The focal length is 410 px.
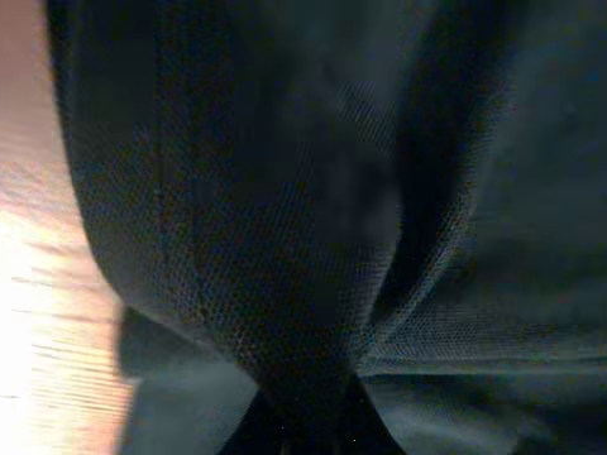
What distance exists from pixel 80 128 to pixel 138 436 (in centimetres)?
10.1

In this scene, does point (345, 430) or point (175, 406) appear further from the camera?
point (175, 406)

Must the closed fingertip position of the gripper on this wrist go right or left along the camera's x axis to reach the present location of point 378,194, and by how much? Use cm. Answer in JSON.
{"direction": "right", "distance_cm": 1.8}

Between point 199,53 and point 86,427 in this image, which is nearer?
point 199,53

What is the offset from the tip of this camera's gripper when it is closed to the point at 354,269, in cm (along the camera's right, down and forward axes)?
(1.0, -2.4, 0.0)

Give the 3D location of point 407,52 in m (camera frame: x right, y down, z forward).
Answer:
(0.027, -0.045, 0.103)

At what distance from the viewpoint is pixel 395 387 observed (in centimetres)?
13.8

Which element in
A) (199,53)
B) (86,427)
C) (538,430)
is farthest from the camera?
(538,430)

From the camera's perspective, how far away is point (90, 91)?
0.093 m

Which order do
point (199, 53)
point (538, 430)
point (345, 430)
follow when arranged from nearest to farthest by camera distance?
point (345, 430) → point (199, 53) → point (538, 430)

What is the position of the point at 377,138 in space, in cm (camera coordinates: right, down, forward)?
(2.0, -2.4, 10.9)

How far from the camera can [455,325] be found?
12.4 cm

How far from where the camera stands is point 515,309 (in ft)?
0.424

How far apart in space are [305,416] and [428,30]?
9.3 cm

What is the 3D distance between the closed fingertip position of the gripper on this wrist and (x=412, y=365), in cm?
4.7

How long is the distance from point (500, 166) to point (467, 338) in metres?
0.054

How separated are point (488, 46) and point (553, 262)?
0.234 ft

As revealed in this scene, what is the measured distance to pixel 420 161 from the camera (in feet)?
0.368

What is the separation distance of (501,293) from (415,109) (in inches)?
2.54

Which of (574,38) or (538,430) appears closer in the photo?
(574,38)

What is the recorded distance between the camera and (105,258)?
103mm

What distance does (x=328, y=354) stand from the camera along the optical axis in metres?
0.084

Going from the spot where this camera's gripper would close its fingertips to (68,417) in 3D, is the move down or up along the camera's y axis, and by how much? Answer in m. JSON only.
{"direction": "down", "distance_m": 0.027}

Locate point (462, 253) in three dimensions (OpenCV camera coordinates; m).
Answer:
(0.047, 0.008, 0.121)

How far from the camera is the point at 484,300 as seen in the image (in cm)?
12.6

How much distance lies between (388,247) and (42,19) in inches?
3.77

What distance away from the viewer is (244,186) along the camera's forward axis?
9.4 centimetres
